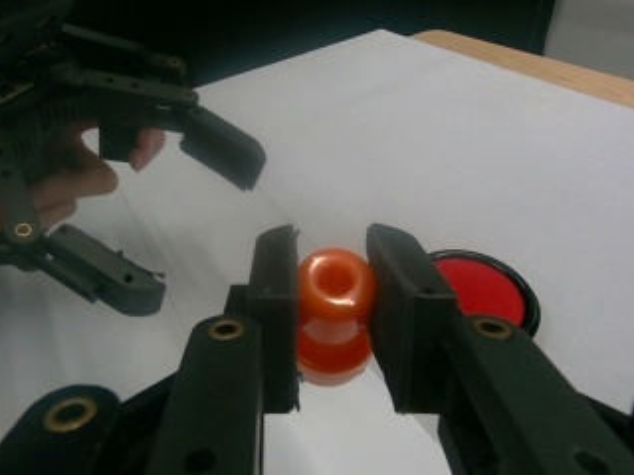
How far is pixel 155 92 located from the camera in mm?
178

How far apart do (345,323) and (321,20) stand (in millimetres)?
622

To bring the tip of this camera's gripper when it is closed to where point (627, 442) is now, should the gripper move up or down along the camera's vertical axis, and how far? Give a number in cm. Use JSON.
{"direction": "down", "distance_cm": 2.2}

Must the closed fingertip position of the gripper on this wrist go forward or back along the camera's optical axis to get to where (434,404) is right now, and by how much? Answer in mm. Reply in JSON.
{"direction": "back", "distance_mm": 35}

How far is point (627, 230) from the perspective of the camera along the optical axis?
26.1cm

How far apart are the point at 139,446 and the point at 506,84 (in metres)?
0.453

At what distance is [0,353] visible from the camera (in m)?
0.227

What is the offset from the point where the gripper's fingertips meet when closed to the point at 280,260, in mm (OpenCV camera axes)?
(-10, -2, -24)

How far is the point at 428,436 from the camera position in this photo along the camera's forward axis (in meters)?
0.180

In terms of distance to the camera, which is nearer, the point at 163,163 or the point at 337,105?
the point at 163,163

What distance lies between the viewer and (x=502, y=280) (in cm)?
22.4

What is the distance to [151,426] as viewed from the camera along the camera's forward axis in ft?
0.206

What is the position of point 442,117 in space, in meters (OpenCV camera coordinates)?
(0.110, -0.105, 0.383)

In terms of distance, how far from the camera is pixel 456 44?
1.831ft

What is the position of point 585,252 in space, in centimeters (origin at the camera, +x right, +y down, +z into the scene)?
(15.1, 0.8, 25.0)

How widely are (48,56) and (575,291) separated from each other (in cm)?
26.6

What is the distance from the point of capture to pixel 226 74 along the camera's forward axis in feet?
1.760

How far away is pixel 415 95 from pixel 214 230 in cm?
24.4

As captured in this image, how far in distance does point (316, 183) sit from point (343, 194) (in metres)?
0.027

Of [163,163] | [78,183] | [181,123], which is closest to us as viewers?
[181,123]

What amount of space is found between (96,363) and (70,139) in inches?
4.51

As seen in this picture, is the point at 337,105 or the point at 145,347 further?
the point at 337,105

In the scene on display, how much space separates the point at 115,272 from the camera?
134 millimetres

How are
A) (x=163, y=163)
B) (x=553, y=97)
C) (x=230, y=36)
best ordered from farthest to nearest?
(x=230, y=36) > (x=553, y=97) > (x=163, y=163)

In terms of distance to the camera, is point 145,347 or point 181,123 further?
point 145,347

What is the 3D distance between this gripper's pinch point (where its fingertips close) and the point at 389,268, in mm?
28

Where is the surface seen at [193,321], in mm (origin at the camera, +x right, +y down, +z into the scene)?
(-69, 47, 234)
